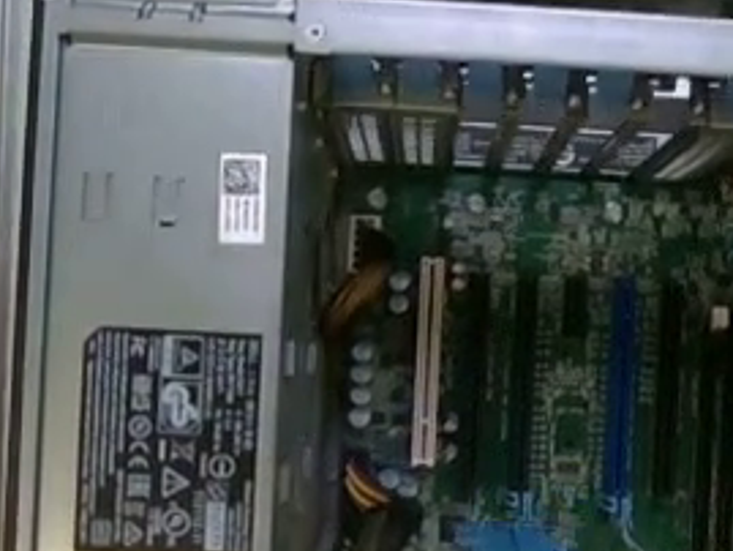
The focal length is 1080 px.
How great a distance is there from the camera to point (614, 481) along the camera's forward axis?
437 millimetres

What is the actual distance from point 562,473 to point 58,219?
0.780 feet

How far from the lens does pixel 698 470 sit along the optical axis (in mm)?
445

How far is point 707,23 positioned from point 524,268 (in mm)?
167

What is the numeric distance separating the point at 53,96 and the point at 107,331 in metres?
0.068

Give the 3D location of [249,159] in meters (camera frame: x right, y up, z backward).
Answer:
(-0.033, 0.033, -0.314)

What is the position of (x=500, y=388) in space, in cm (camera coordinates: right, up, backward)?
(5.7, -4.8, -45.1)

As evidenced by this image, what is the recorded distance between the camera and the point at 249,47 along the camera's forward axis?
0.314 metres

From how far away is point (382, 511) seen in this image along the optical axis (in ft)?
1.244

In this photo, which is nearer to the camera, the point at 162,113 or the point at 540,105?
the point at 162,113

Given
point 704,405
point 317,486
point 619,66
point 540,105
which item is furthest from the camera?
point 704,405

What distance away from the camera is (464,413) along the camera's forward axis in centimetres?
45.0

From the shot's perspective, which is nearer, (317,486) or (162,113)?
(162,113)

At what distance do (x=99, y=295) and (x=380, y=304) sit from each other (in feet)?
0.534

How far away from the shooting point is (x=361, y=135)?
1.306 feet

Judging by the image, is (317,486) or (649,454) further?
(649,454)

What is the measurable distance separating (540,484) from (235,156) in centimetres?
21.2

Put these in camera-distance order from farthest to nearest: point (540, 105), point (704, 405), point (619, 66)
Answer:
point (704, 405)
point (540, 105)
point (619, 66)

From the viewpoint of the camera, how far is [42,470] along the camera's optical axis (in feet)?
1.017

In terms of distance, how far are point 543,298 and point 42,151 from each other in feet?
0.727

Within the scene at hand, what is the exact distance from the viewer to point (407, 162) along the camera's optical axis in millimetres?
445

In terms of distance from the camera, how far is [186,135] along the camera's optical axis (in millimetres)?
315

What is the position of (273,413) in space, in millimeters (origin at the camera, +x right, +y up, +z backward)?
(-26, -40, -309)
